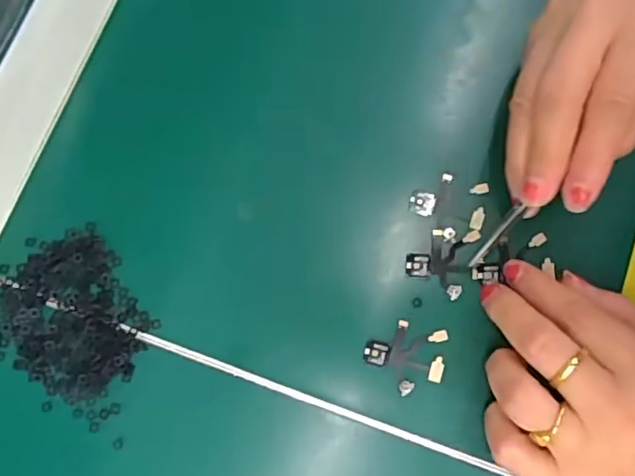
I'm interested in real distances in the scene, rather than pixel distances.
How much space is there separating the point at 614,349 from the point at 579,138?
0.08 m

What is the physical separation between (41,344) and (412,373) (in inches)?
6.55

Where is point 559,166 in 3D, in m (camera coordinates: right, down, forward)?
(0.095, -0.028, 0.225)

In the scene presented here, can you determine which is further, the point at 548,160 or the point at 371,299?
the point at 371,299

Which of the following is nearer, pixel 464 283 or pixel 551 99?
pixel 551 99

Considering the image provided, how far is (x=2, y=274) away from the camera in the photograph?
0.924 ft

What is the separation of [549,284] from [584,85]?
82mm

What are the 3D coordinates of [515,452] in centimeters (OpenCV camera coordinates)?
(7.6, 8.3, 22.3)

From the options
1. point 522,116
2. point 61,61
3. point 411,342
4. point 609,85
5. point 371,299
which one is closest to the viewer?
point 609,85

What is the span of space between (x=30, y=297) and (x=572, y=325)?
23.6cm

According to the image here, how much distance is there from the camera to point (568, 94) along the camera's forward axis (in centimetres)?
21.8

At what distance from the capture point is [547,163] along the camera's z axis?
227mm

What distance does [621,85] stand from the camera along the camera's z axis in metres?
0.21

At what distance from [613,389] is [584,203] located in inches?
2.81

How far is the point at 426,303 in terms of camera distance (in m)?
0.27

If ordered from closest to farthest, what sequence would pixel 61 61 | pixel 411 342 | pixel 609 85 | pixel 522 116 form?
pixel 609 85
pixel 522 116
pixel 411 342
pixel 61 61

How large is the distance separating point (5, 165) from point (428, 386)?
23.3 centimetres

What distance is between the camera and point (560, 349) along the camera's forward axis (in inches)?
8.51

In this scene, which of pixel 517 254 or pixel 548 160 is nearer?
pixel 548 160

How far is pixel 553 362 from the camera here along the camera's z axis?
0.22 meters

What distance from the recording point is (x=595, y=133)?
220 mm

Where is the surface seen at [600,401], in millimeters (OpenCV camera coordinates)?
(104, 60, 210)

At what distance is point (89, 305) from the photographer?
0.891 feet
